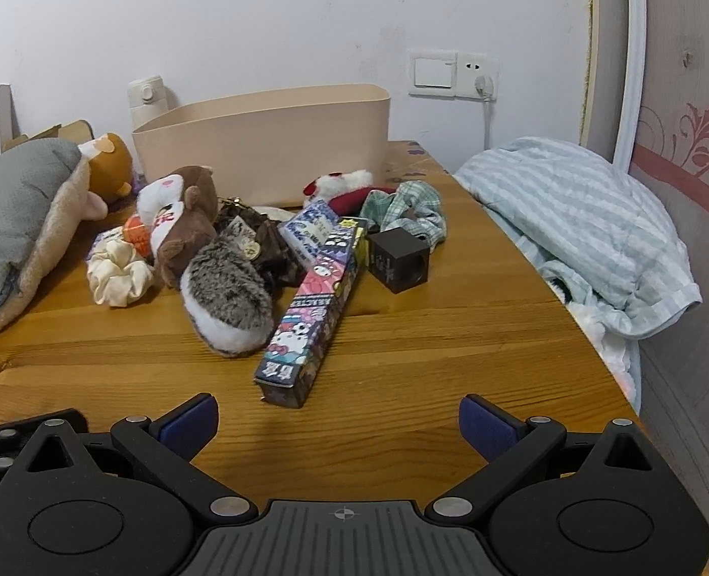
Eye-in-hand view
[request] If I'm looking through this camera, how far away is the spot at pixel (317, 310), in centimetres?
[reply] About 22.8 centimetres from the camera.
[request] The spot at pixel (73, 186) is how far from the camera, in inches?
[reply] It's 13.7 inches away.
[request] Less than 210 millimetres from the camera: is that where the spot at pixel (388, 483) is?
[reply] yep
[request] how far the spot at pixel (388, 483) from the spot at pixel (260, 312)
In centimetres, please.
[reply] Around 13.2 centimetres.
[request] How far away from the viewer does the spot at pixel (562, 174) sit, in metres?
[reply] About 0.438 metres.
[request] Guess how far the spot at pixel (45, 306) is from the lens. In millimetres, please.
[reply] Looks like 291 millimetres.
